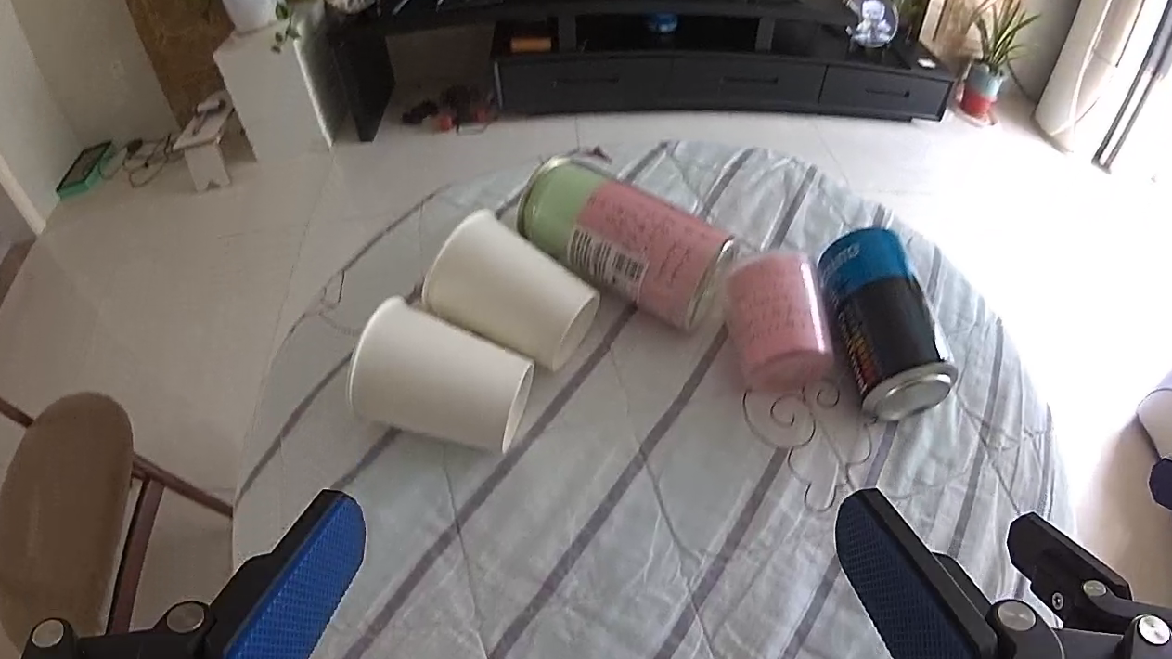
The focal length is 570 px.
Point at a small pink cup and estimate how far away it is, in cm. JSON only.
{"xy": [777, 320], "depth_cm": 30.8}
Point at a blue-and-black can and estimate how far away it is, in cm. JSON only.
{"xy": [887, 323], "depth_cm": 30.3}
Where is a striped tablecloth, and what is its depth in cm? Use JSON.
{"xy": [611, 600], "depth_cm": 26.8}
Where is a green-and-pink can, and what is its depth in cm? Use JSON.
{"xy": [627, 244], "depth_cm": 33.4}
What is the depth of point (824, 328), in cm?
31.0
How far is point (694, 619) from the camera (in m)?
0.261
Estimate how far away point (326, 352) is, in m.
0.353
